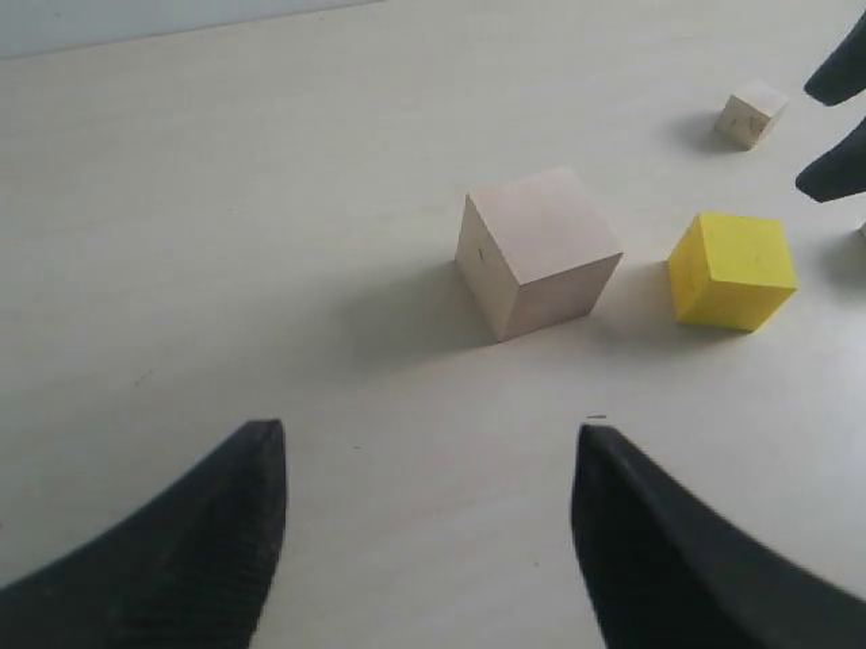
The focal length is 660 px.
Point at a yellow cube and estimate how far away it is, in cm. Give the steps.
Pixel: (728, 264)
Edge pixels: (726, 328), (738, 216)
Size in the image = √((738 − 726)² + (328 − 216)²) = 113 px
True size ≈ 8.2 cm
Depth = focal length × true size ÷ size in the image = 660 × 8.2 ÷ 113 = 47.9 cm
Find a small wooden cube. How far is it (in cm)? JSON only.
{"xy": [539, 256], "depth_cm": 42.6}
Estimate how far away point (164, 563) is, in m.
0.07
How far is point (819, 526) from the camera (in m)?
0.42
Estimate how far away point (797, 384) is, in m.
0.48
